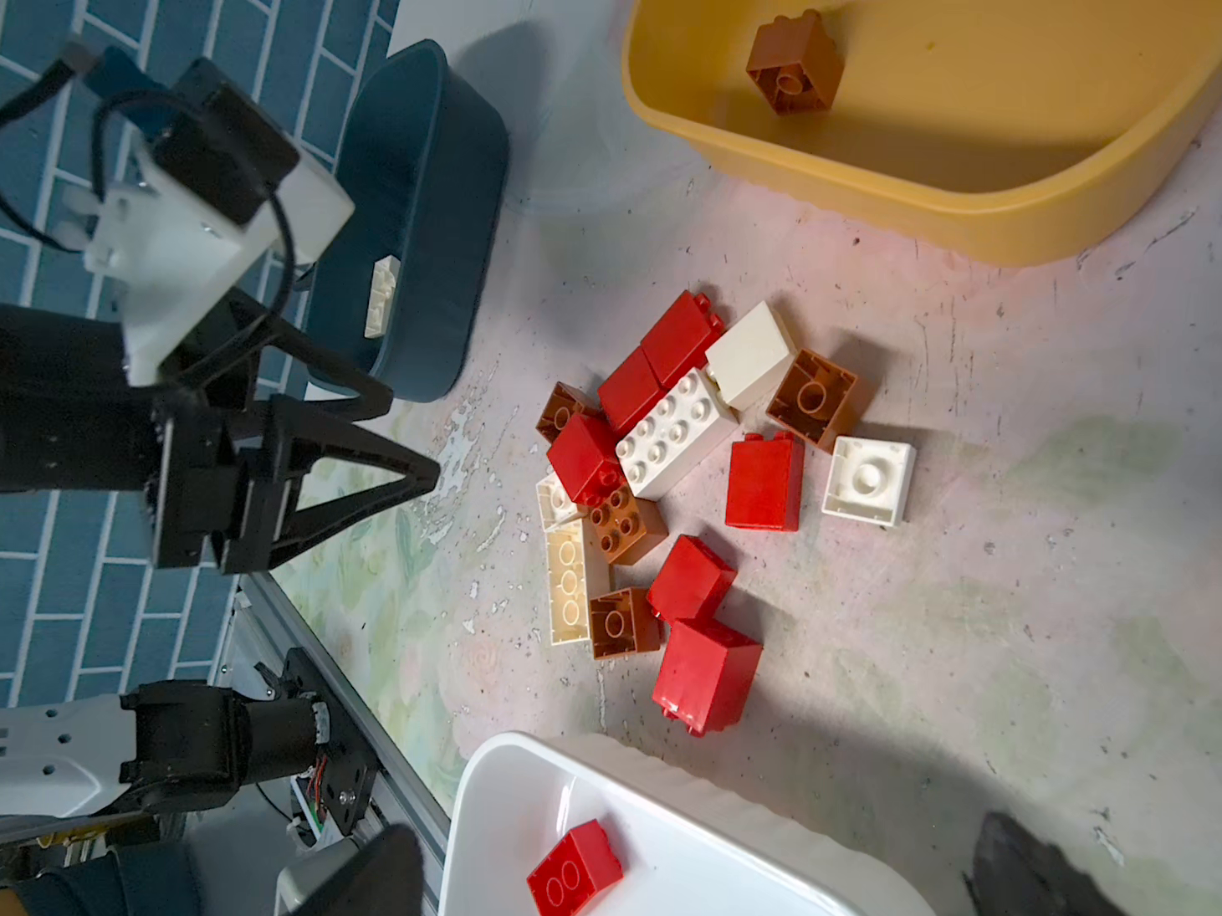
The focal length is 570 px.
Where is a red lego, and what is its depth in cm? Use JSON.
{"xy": [576, 872], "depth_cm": 29.5}
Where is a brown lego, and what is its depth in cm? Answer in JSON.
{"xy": [794, 64], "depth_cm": 25.9}
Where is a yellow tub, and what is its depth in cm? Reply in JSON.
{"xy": [1017, 116], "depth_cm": 22.8}
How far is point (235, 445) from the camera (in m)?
0.220
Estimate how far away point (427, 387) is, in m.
0.441
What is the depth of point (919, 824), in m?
0.223
